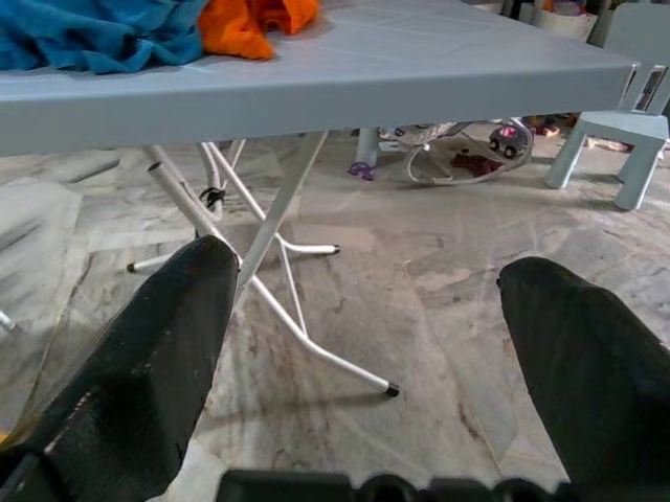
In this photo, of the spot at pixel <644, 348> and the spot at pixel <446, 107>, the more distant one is the spot at pixel <446, 107>.
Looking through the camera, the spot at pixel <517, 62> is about 38cm away.
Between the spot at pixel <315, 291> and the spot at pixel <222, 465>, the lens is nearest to the spot at pixel <222, 465>.
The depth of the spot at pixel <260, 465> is 84cm.
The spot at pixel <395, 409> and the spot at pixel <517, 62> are 75cm apart.
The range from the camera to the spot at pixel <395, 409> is 93cm.
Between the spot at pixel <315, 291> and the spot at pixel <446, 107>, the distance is 86cm.
